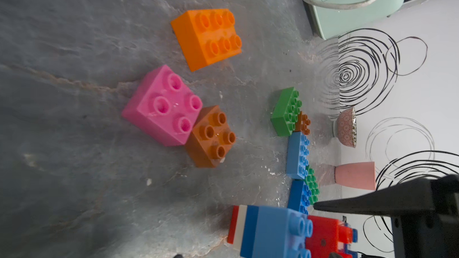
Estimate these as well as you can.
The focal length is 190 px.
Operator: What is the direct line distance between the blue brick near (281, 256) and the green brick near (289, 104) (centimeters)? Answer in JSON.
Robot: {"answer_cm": 19.3}
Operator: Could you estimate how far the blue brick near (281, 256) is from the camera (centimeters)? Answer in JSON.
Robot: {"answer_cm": 10.1}
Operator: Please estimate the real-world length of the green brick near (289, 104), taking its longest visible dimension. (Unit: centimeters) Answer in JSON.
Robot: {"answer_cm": 6.9}
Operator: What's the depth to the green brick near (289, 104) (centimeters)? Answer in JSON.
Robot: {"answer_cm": 25.6}
